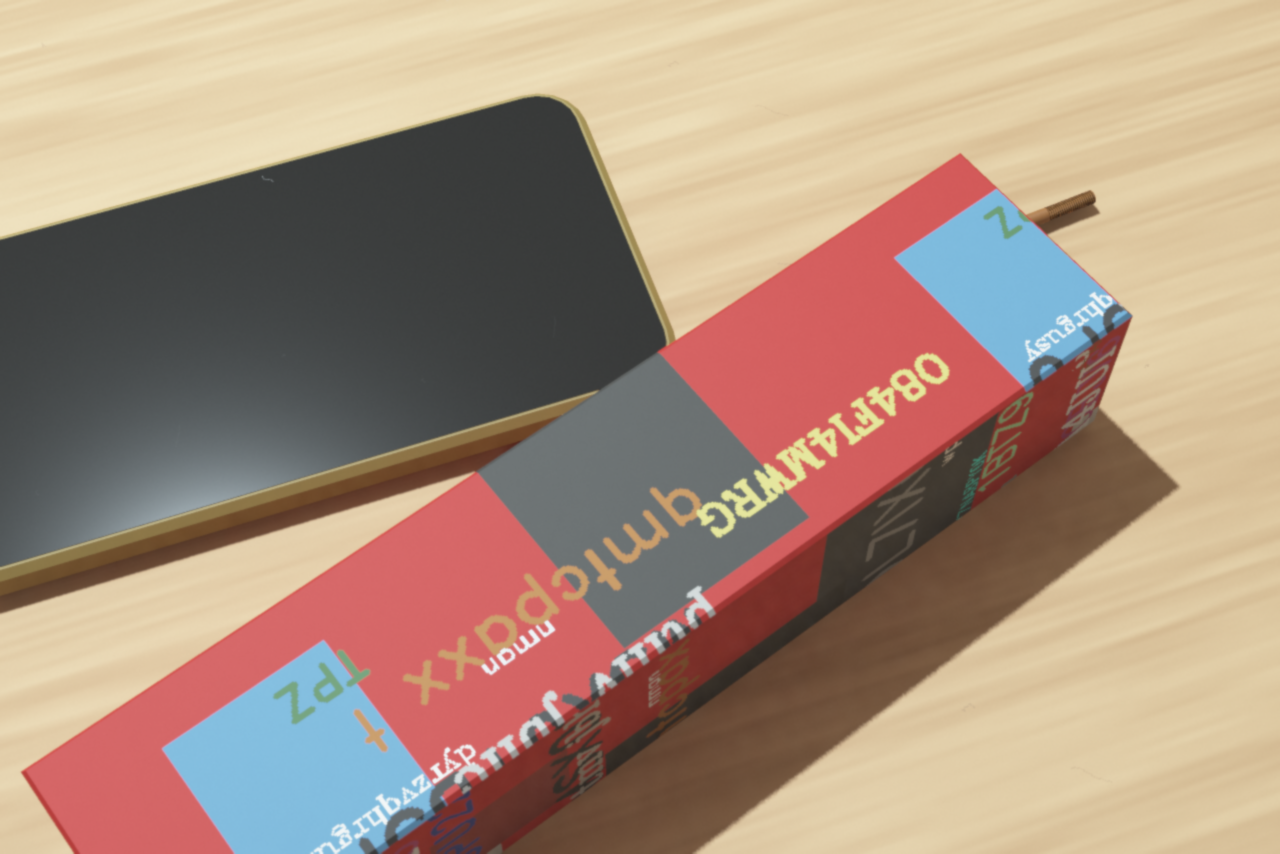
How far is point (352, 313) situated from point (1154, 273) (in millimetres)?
158

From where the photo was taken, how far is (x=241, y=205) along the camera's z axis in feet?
1.347

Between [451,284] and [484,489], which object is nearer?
[484,489]

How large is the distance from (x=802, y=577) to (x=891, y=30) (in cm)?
14.7

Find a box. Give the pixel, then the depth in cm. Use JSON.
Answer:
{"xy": [618, 555], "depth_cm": 33.8}

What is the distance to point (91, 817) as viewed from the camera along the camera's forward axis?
1.039ft

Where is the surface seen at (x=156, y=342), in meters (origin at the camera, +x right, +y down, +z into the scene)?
(-0.092, -0.016, 0.395)

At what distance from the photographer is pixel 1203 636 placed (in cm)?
37.3

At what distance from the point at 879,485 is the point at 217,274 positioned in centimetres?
14.0

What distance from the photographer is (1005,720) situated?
1.196 feet

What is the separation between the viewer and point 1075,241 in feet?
1.363

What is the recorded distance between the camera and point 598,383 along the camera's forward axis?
1.279ft

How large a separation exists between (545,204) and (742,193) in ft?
0.135

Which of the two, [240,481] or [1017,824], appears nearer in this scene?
[1017,824]

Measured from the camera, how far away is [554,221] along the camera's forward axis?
0.408 m

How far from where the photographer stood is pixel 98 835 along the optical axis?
31.5 cm

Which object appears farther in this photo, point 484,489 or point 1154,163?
point 1154,163

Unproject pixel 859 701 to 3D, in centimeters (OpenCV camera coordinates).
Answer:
(3.9, 4.9, 36.7)
